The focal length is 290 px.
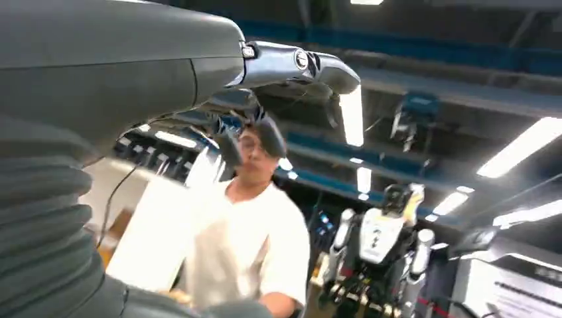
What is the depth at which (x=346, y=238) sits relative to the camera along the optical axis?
7.038ft

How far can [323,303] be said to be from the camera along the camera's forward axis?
2135 mm

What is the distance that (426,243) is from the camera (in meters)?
1.908

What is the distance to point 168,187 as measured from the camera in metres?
0.629
